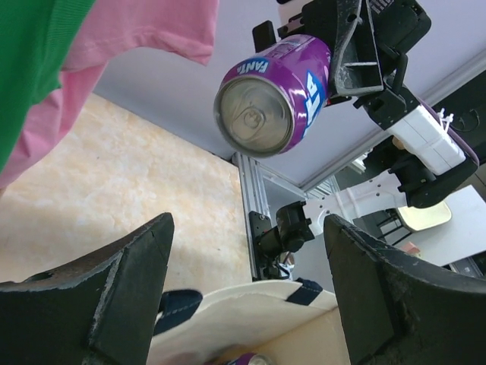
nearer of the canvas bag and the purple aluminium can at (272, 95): the purple aluminium can
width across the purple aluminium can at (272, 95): 2.3 inches
